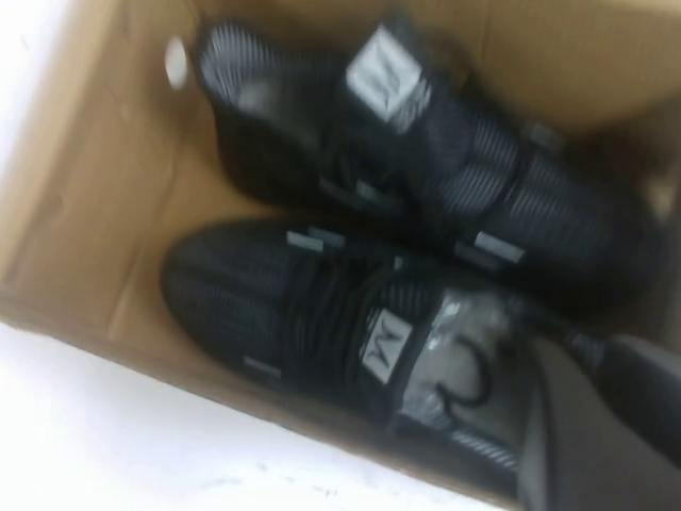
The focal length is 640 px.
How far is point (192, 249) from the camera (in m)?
0.364
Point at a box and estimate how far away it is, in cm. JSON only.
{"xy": [117, 175], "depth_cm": 36.6}
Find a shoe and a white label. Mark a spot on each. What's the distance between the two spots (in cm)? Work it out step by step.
Shoe: at (372, 135), depth ≈ 31.8 cm
White label: at (391, 332), depth ≈ 29.5 cm
Difference across the image ≈ 9.6 cm
Depth difference = 31.8 - 29.5 = 2.3 cm
Distance = sqrt(difference across the image^2 + depth difference^2) = sqrt(9.6^2 + 2.3^2) = 9.9 cm
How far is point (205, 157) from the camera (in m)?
0.430
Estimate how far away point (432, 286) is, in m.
0.299
